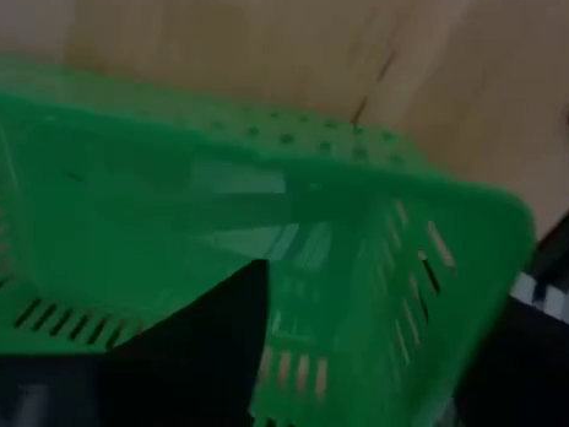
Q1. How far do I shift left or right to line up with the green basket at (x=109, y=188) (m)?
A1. 0.080 meters left

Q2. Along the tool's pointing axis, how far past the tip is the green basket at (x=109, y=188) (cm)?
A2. 3.3 centimeters

